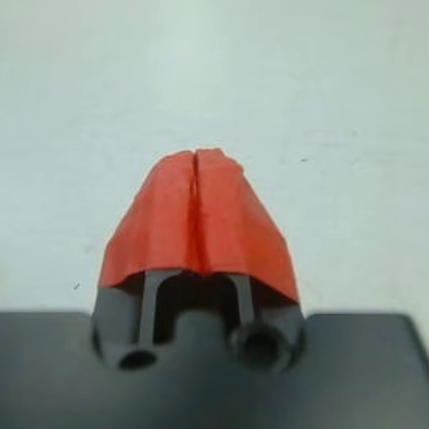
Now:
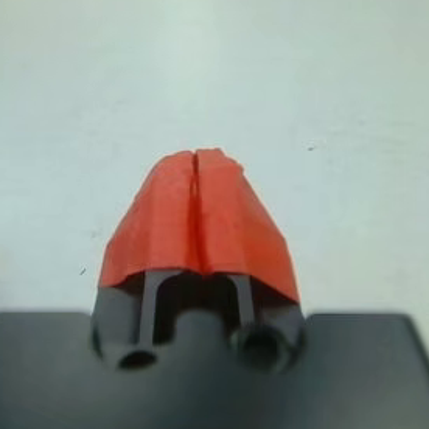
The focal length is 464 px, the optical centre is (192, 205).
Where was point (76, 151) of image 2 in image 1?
[71, 164]
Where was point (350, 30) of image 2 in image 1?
[343, 40]
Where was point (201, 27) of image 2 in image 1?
[196, 38]
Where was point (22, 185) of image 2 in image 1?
[17, 200]
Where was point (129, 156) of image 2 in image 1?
[124, 169]
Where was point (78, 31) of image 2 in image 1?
[74, 44]
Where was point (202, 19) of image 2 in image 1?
[197, 30]
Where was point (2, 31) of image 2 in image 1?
out of view
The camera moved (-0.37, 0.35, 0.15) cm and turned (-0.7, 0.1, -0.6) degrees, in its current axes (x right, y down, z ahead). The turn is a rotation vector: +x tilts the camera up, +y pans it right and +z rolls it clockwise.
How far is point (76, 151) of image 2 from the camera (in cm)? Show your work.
In image 1: (71, 164)
Lens distortion: small
With the camera's turn undone = (71, 164) rotated by (0.7, -0.1, 0.6) degrees = (70, 157)
Parallax in x = 70 - 76 = -6 px, too small to triangulate
Depth by eye ≈ 27.1 cm
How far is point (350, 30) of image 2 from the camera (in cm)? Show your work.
In image 1: (343, 40)
Lens distortion: small
With the camera's turn undone = (343, 40) rotated by (0.7, -0.1, 0.6) degrees = (345, 35)
Parallax in x = 345 - 350 = -5 px, too small to triangulate
Depth by eye ≈ 37.5 cm
